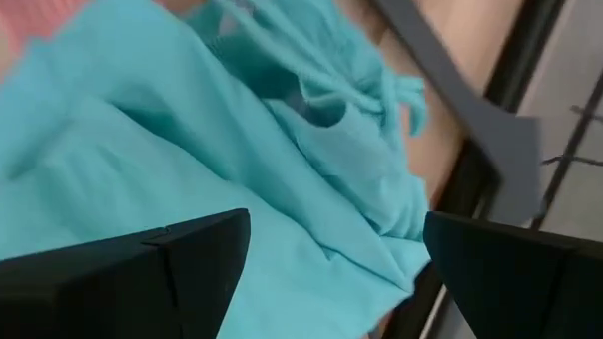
- Could you figure out which of point (x=440, y=307) and point (x=394, y=124) is farther away?
= point (x=440, y=307)
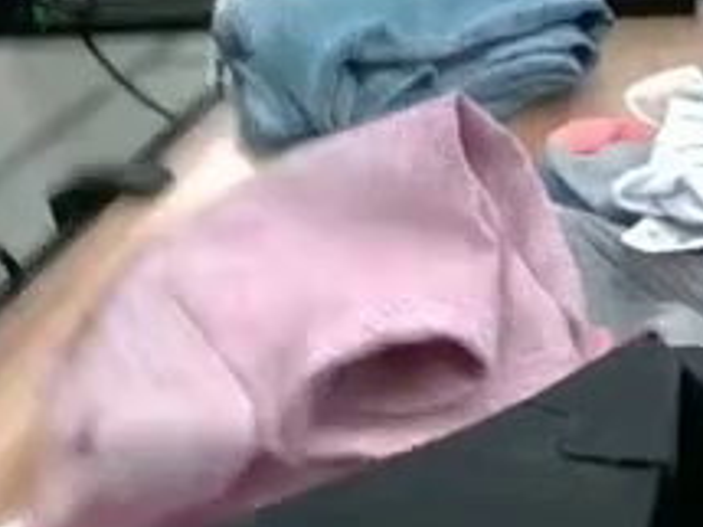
- Could you figure out which of point (x=178, y=479) and point (x=456, y=152) is farther away?
= point (x=456, y=152)
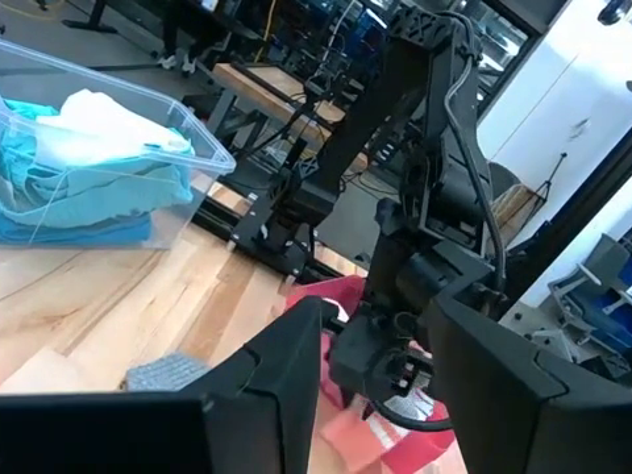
- Could you figure out which of point (x=552, y=390) and point (x=28, y=187) is farther away?
= point (x=28, y=187)
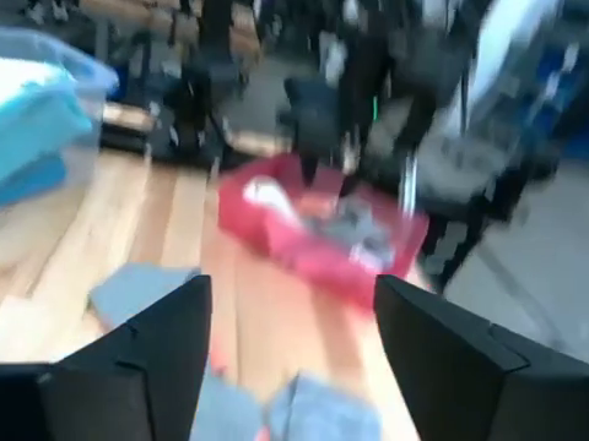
- Could you figure out which of point (x=571, y=223) and point (x=182, y=97) is farther away?
= point (x=571, y=223)
